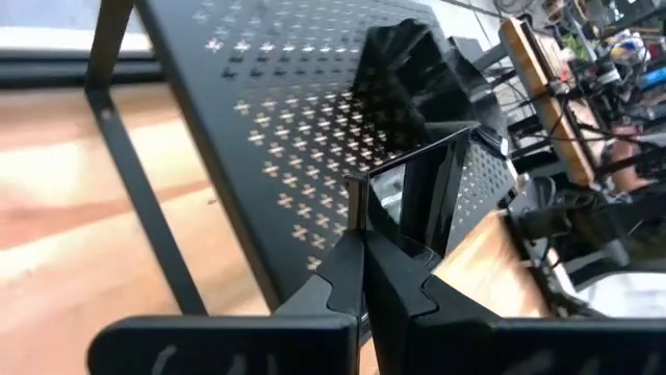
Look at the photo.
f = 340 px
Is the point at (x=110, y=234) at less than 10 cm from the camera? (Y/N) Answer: N
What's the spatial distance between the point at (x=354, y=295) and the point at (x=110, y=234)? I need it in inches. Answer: 8.6 in
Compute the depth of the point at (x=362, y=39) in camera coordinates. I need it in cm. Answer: 25.0 cm
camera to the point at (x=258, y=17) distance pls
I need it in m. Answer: 0.183 m
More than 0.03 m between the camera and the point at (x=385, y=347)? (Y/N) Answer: Y
